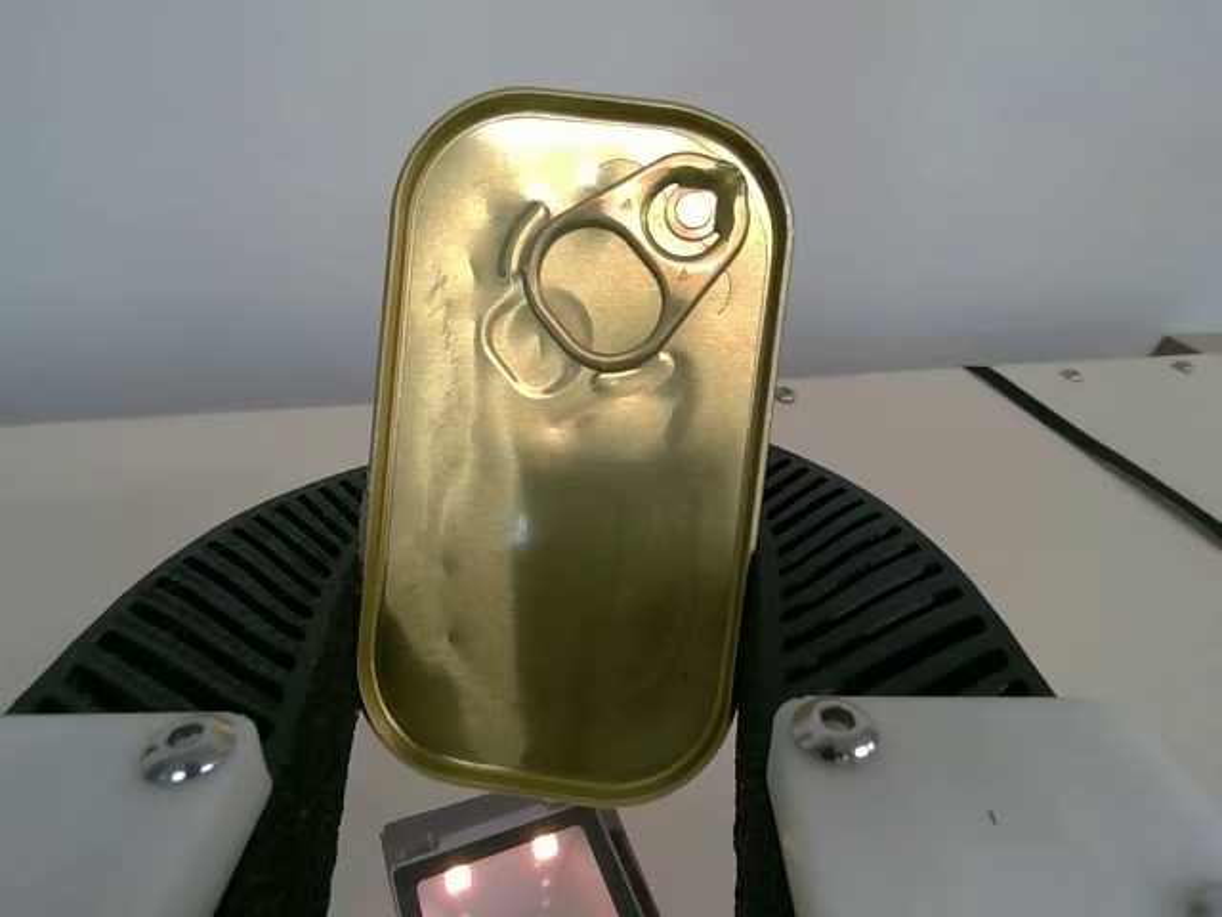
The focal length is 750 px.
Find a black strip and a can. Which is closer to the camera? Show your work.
Black strip: at (990, 377), depth ≈ 50.9 cm
Can: at (587, 262), depth ≈ 9.5 cm
Comparison: 9.5 < 50.9
Closer: can
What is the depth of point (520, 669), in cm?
9.9
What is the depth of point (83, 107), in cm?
28.3
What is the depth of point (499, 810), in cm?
20.6
